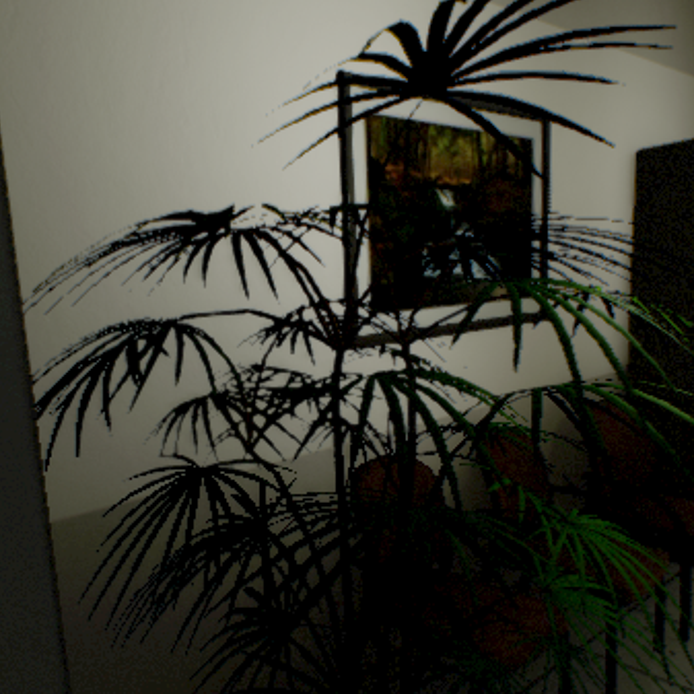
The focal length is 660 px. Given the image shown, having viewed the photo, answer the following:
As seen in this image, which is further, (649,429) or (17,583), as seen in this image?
(649,429)

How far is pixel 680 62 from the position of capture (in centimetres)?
422

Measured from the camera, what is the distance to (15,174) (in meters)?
1.50

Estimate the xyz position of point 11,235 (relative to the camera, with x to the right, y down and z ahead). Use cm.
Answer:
(-43, -14, 80)

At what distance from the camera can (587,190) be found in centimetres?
353

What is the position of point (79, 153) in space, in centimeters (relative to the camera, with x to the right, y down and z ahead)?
(-68, -48, 162)

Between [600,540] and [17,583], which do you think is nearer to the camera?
[17,583]

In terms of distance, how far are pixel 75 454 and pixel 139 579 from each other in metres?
0.42

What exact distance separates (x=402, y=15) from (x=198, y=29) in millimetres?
894

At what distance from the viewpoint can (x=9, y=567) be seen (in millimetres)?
745

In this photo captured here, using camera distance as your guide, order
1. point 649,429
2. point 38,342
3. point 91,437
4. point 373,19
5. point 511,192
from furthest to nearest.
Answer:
point 511,192, point 373,19, point 91,437, point 38,342, point 649,429

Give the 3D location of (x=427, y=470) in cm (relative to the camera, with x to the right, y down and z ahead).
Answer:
(29, 49, 257)

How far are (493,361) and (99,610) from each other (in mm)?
1969

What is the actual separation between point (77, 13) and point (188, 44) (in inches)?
12.7

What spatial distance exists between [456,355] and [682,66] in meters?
2.55

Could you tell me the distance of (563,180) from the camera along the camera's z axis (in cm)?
336

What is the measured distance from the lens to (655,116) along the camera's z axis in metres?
4.04

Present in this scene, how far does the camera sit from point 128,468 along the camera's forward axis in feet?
5.64

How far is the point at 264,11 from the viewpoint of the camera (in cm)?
205

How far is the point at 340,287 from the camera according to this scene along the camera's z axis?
7.57ft

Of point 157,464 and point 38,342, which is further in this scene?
point 157,464

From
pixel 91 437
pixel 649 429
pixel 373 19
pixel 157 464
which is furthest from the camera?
pixel 373 19

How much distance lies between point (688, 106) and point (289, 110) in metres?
3.12
